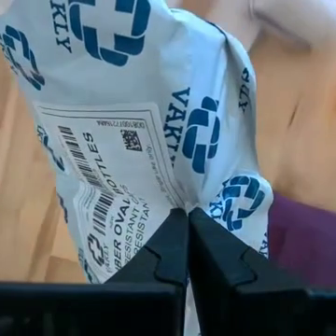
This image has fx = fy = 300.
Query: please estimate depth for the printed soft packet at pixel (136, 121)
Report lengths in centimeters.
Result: Maybe 11 cm.
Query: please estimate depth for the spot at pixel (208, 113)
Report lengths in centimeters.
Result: Maybe 10 cm.
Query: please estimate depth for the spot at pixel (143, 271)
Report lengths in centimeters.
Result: Maybe 6 cm.
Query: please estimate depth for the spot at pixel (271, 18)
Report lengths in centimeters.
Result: Maybe 32 cm.
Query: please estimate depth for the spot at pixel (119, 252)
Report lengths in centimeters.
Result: Maybe 12 cm.
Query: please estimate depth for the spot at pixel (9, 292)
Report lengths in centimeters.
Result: Maybe 3 cm.
